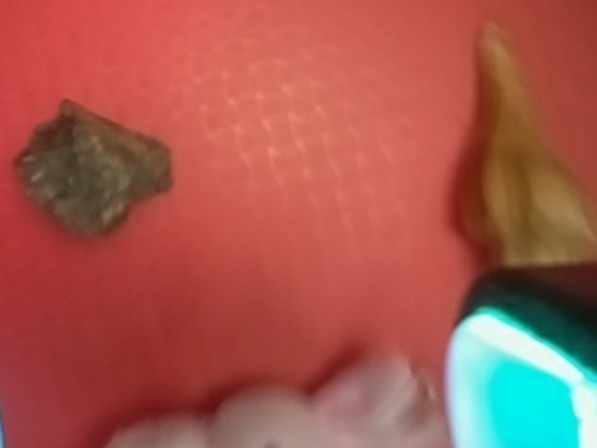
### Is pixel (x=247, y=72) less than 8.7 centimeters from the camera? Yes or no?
No

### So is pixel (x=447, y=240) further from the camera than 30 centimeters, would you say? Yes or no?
No

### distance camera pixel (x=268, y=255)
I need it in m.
0.178 meters

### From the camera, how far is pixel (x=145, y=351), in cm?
17.5 centimeters

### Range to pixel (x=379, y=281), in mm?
183 millimeters

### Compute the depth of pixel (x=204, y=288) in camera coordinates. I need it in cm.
17.6 centimeters

